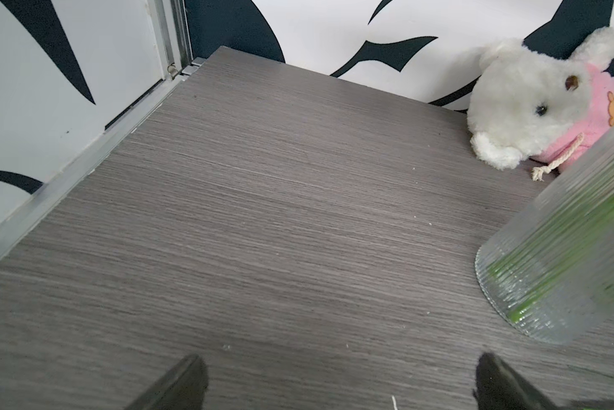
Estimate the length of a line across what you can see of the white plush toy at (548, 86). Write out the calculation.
Physical size ≈ 23.4 cm
Opposite edges: (477, 156), (610, 28)
Apparent size = √((610 − 477)² + (156 − 28)²) = 185 px
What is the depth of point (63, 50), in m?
0.26
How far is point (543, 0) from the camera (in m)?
0.34
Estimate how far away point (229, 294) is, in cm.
17.9
